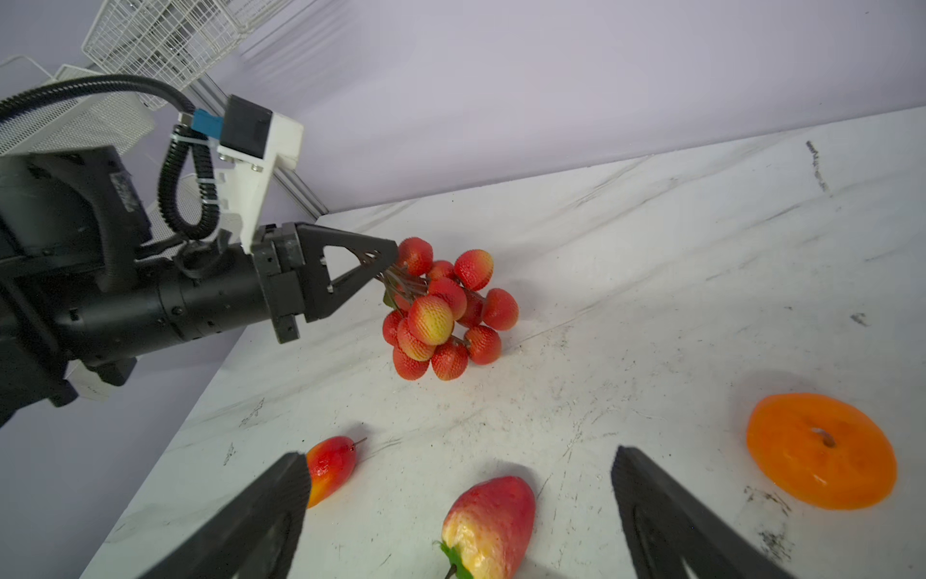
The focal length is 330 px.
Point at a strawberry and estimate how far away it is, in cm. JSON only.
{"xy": [486, 531], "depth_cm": 22.7}
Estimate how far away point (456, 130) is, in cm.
52.4
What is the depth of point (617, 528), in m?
0.23
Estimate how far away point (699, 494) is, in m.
0.23
